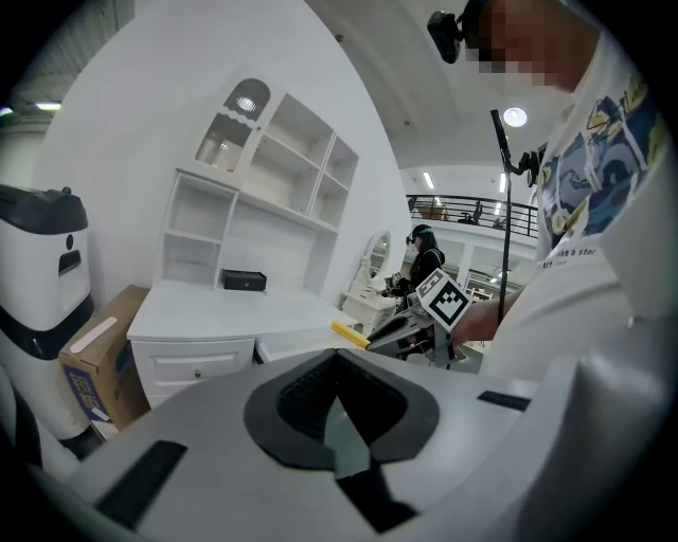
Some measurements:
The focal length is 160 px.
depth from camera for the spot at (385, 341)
0.24m.
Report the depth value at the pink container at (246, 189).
Not in frame.
